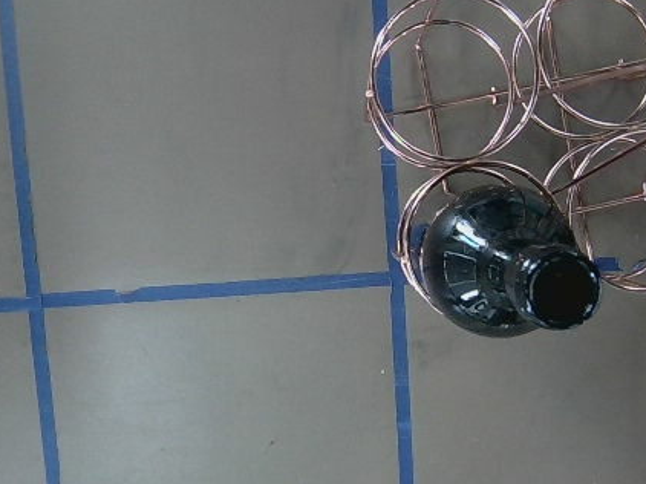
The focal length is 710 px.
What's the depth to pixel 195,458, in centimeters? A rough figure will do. ~50 cm
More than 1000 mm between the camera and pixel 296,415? no
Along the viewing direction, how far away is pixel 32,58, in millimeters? ~488 mm
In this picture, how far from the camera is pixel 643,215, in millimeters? ~469 mm
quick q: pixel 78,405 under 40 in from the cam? yes
